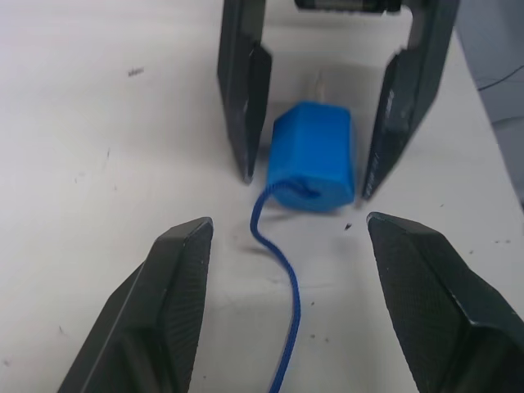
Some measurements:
Query: What would you say the width of the blue hexagonal plastic block is? Reply in plain English.
Result: Roughly 28 mm.
Query: Depth estimate for the blue hexagonal plastic block, please. Reply in plain English.
Result: I'd estimate 108 mm.
